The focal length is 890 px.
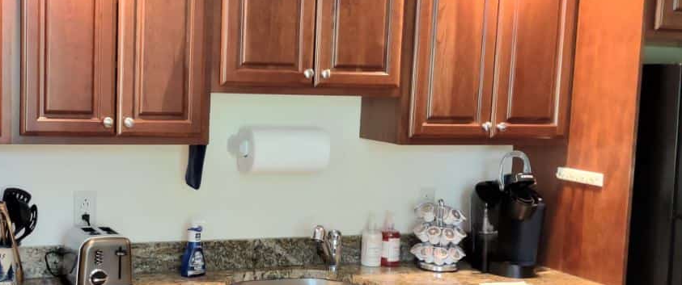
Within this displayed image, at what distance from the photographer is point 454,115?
3072mm

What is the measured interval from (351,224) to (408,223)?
24 cm

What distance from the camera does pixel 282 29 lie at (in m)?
2.79

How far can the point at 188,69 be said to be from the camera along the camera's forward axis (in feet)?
8.73

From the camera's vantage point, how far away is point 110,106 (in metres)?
2.56

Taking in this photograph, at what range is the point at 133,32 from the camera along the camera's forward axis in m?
2.57

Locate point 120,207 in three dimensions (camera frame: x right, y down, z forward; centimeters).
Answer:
(-74, 22, 292)

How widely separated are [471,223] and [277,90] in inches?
41.3

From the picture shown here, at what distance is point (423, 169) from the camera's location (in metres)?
3.43

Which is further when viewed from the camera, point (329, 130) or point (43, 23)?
point (329, 130)

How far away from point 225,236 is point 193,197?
0.19m

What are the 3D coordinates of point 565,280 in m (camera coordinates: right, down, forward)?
(0.76, 0.48, 3.21)

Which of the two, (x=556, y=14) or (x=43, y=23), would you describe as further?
(x=556, y=14)

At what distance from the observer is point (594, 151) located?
317 cm

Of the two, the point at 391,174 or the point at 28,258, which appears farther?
the point at 391,174

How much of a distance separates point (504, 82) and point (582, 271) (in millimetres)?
718

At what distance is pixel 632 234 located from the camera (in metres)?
3.13

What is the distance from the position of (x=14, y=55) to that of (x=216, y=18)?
62cm

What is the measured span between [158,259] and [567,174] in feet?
4.82

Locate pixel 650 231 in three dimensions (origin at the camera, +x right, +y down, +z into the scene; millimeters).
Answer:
(996, 289, 3054)

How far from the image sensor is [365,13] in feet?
9.52
